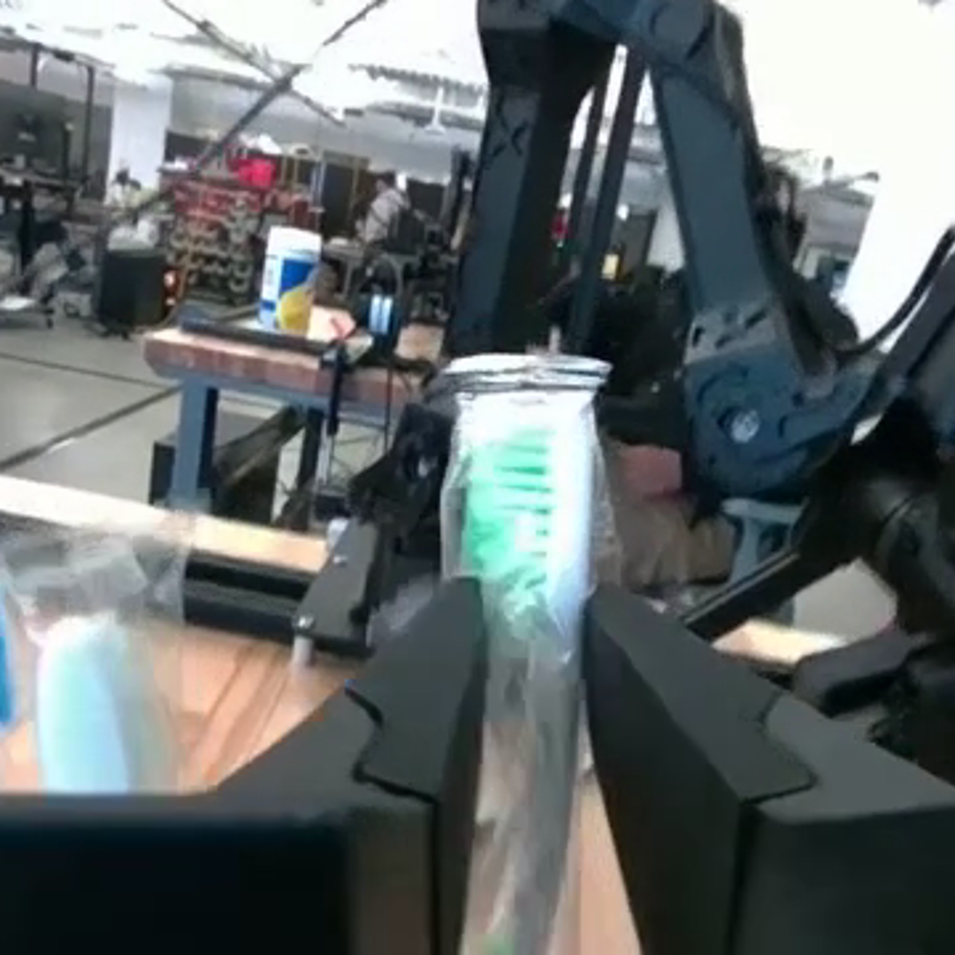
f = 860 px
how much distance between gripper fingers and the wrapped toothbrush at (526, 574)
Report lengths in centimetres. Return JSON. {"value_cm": 1.0}
